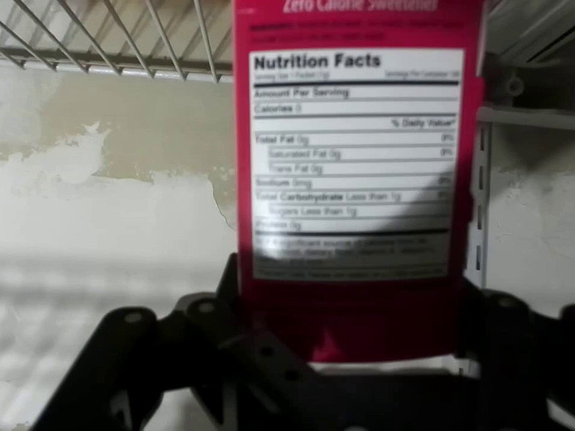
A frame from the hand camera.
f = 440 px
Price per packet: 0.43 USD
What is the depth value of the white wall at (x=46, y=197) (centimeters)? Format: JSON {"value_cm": 34.8}
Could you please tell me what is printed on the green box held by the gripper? The box is actually pinkish-red rather than green, and it has a Nutrition Facts label printed on it.
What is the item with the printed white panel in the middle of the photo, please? A box of zero calorie sweetener
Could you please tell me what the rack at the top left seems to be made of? Metal wire
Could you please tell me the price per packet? 0.43 USD
